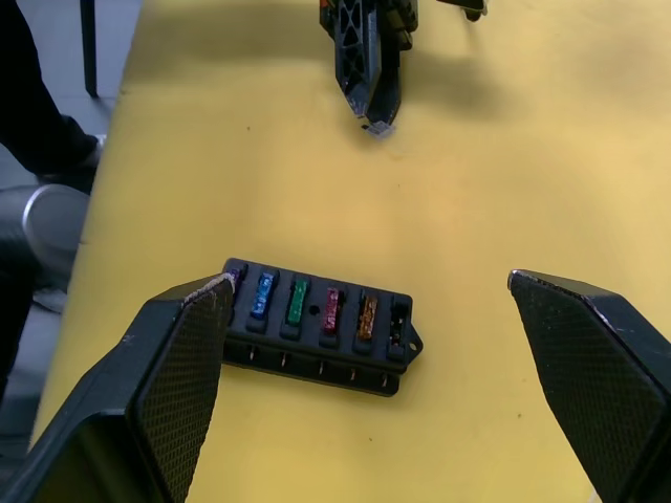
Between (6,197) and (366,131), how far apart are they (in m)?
0.311

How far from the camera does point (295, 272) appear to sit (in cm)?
19.3

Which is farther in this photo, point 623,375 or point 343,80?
point 343,80

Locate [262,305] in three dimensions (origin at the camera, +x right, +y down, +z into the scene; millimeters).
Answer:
(-32, 24, 181)

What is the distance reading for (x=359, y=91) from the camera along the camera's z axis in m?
0.242

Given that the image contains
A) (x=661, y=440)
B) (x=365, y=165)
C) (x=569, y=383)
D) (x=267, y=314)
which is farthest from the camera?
(x=365, y=165)

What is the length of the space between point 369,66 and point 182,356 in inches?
8.30

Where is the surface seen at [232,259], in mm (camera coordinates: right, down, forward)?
(-49, 4, 196)

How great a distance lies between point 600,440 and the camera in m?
0.070

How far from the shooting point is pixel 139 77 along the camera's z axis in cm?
28.0

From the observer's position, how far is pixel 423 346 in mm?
199

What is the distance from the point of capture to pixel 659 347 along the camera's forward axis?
0.063 m

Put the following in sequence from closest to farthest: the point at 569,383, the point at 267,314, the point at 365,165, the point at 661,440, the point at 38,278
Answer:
the point at 661,440 < the point at 569,383 < the point at 267,314 < the point at 365,165 < the point at 38,278

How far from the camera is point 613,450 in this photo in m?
0.066

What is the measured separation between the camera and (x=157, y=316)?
70mm

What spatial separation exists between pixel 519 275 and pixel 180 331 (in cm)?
7.9

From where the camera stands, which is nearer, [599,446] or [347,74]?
[599,446]

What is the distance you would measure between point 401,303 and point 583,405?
0.114 m

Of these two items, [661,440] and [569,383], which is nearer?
[661,440]

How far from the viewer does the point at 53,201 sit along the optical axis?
0.370m

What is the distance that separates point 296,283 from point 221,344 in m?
0.095

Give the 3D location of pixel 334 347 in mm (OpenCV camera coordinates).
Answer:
(1, 42, 178)

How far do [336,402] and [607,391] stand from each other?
144 millimetres
